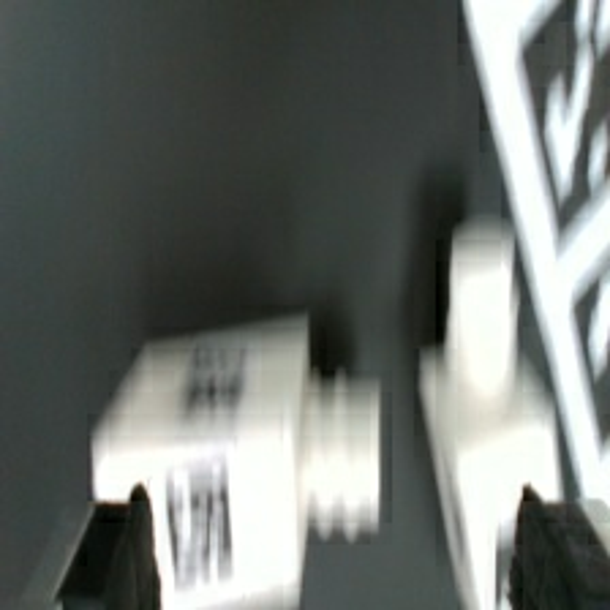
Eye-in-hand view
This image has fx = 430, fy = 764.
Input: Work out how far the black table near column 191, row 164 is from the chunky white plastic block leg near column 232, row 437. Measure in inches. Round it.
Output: Roughly 2 in in a straight line.
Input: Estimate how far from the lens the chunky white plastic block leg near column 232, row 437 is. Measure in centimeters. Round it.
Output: Depth: 13 cm.
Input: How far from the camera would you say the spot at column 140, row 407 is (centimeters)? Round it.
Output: 15 cm.
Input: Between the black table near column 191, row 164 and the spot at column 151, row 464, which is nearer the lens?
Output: The spot at column 151, row 464 is closest.
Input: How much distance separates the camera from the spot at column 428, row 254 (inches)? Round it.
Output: I'd say 7 in.
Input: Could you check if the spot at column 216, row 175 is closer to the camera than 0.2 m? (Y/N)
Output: Y
